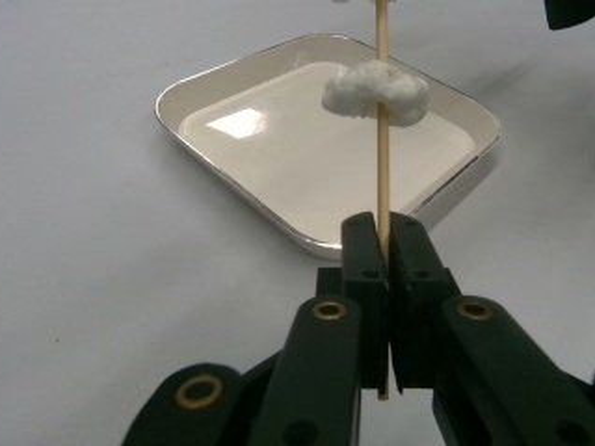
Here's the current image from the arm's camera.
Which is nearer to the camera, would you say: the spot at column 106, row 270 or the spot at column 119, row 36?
spot at column 106, row 270
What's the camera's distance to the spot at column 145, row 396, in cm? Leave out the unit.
13.9
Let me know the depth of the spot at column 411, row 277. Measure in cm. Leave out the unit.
7.2
